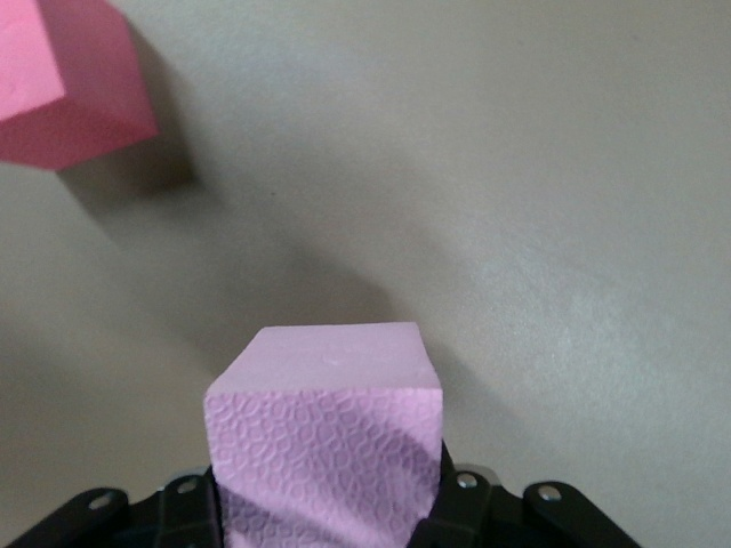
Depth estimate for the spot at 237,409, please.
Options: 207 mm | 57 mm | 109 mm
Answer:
109 mm
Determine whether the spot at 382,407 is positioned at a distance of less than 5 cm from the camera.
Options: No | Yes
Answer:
No
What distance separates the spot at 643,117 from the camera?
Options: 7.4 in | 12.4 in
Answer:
7.4 in
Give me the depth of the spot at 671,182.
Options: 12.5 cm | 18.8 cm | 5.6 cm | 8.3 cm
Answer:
18.8 cm
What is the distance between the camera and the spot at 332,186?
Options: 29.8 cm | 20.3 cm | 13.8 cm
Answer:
20.3 cm
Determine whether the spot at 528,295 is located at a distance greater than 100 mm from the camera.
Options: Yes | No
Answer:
Yes
